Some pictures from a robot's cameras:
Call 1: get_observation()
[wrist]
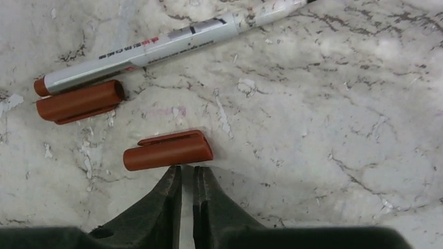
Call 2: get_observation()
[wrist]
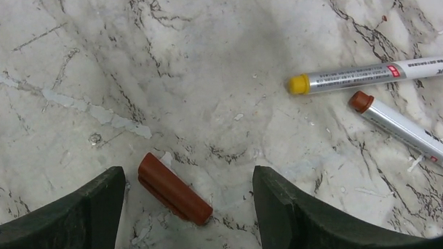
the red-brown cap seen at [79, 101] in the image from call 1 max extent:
4.2 cm
